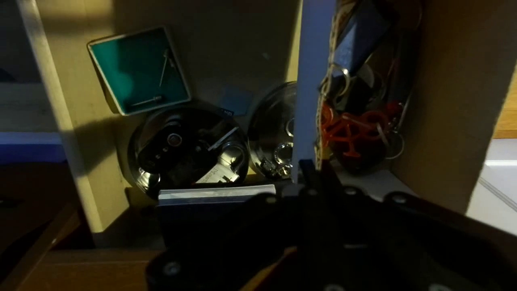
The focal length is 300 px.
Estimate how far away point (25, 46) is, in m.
1.22
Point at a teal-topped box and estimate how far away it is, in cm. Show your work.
Pixel: (135, 57)
Edge pixels: (130, 34), (148, 110)
Apparent span = √((148 - 130)² + (110 - 34)²) = 78 px
Real span ≈ 7.1 cm
Depth = focal length · real span / apparent span = 300 · 7.1 / 78 = 27.3 cm
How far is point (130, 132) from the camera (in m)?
0.31
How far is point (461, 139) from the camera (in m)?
0.17
